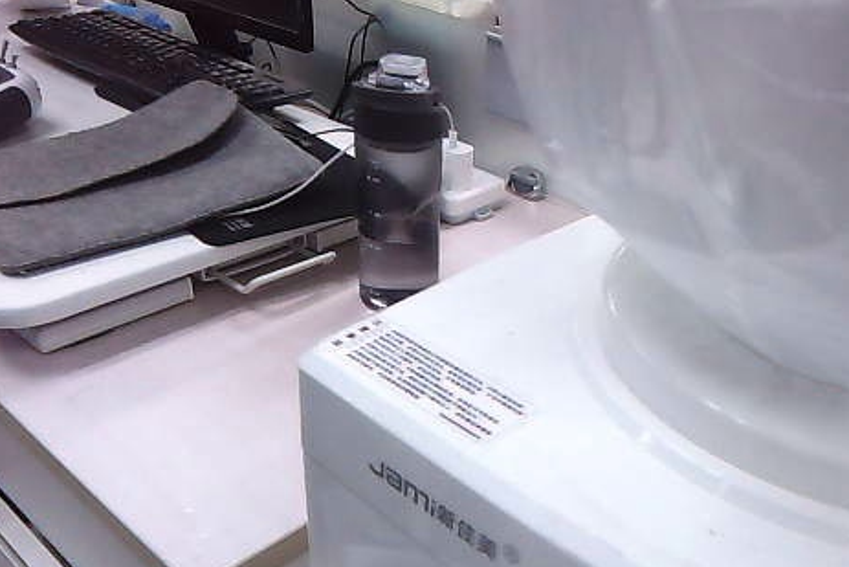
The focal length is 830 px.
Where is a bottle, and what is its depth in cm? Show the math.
Position in the image: (402, 120)
Edge pixels: (359, 182), (440, 179)
Span in pixels = sqrt((440 - 359)^2 + (182 - 179)^2) = 81 px
Actual span: about 6.5 cm
Depth = focal length * actual span / span in pixels = 830 * 6.5 / 81 = 66.6 cm
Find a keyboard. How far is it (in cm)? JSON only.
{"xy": [136, 61], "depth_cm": 96.0}
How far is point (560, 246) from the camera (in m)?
0.377
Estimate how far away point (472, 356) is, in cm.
30.3
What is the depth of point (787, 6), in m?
0.163
